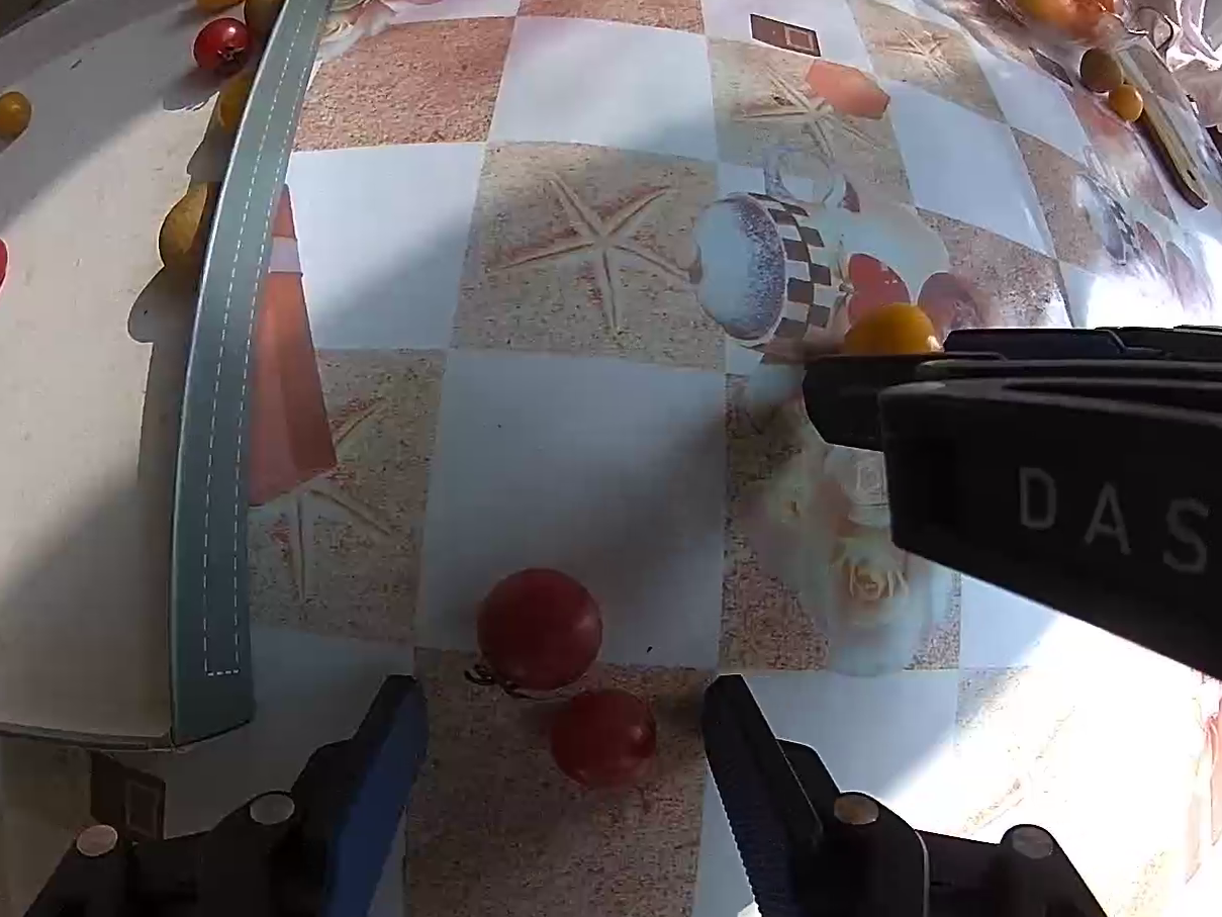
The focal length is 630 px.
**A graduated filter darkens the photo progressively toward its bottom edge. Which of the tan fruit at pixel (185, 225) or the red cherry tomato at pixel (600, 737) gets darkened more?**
The red cherry tomato

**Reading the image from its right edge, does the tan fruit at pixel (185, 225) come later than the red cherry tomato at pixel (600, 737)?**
Yes

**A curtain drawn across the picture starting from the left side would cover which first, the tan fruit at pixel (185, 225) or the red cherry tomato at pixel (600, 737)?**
The tan fruit

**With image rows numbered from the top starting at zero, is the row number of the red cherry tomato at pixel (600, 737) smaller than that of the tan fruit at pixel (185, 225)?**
No

